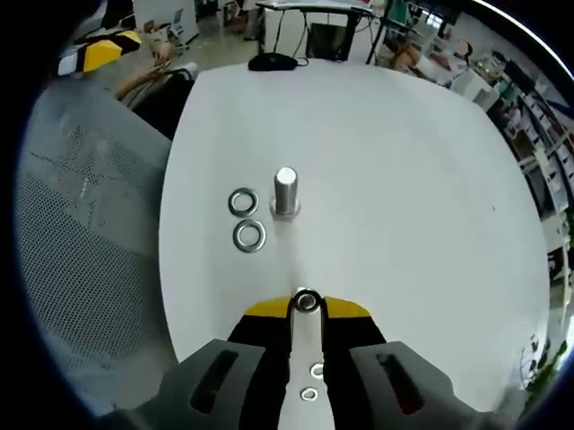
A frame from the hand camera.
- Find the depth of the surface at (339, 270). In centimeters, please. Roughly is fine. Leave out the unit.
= 20
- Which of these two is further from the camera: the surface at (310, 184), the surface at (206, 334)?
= surface at (310, 184)
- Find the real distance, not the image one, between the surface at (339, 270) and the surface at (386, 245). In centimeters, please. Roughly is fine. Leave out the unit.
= 7
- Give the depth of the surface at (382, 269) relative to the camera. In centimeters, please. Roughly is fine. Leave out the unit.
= 20
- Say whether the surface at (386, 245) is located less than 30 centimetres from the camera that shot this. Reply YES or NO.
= YES
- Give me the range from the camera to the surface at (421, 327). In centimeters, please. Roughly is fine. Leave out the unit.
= 17
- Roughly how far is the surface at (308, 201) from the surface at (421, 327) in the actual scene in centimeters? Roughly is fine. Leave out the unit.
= 22
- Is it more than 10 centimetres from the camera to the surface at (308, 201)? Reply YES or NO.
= YES
